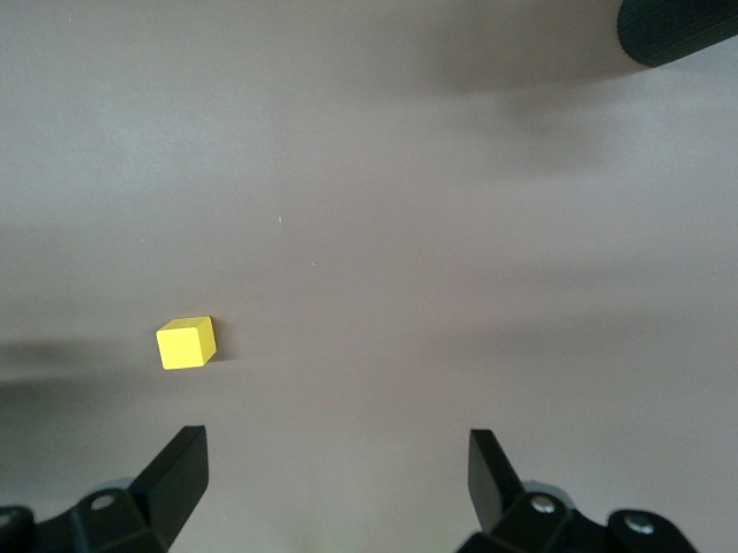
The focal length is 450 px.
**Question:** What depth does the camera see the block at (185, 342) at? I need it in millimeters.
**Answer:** Roughly 519 mm.

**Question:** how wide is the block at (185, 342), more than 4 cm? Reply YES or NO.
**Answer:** YES.

